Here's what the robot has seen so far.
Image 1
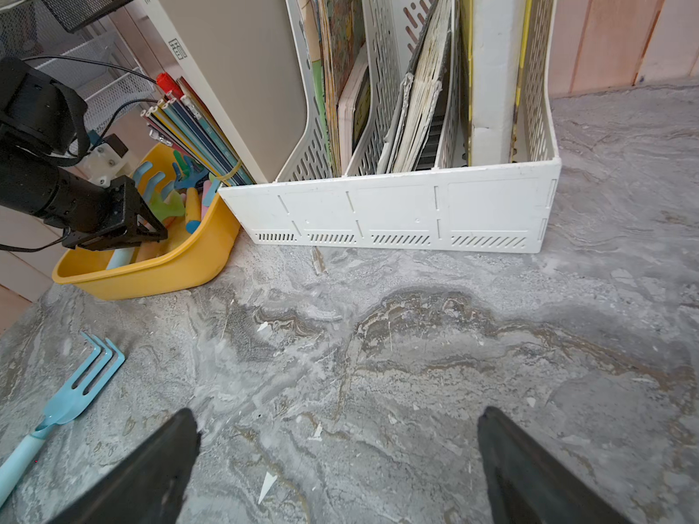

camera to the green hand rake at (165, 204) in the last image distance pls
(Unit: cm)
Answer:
50.8 cm.
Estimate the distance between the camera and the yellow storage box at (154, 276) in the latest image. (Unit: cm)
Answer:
35.4 cm.
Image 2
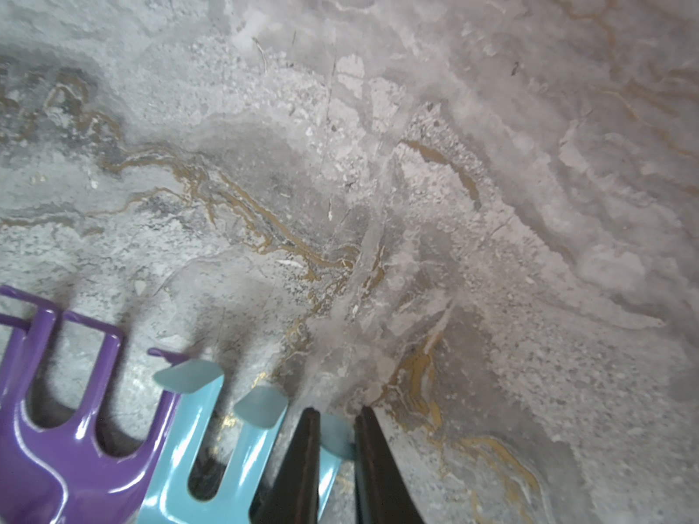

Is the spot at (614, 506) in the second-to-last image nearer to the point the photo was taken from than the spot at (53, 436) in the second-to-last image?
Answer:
Yes.
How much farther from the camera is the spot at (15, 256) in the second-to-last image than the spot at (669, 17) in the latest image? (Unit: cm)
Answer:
44.2 cm.
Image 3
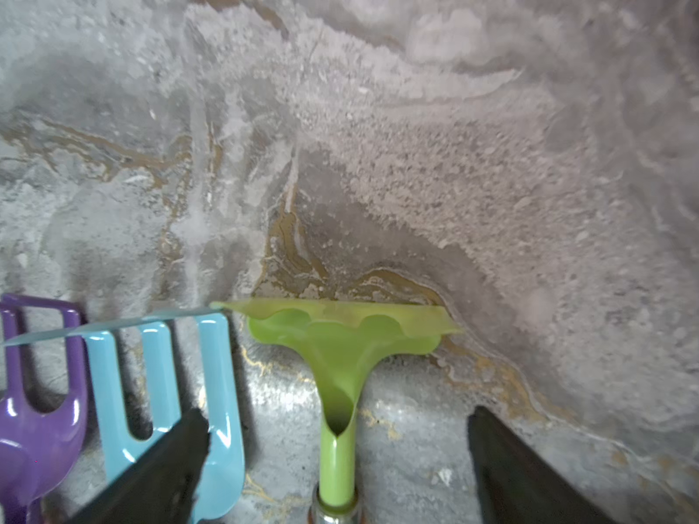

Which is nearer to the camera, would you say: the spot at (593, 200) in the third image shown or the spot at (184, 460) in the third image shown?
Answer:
The spot at (184, 460) in the third image shown.
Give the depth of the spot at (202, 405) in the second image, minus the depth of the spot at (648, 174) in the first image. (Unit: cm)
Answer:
-17.3 cm.
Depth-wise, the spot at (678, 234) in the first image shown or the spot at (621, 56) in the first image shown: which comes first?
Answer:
The spot at (678, 234) in the first image shown.
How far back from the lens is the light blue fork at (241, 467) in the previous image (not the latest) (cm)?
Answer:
11.5 cm.
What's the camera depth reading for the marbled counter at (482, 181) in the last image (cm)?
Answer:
10.6 cm.
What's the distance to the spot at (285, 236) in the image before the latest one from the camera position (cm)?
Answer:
12.4 cm.
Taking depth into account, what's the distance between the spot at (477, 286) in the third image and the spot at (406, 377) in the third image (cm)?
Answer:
4.3 cm.
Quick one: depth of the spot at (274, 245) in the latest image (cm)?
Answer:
11.6 cm.
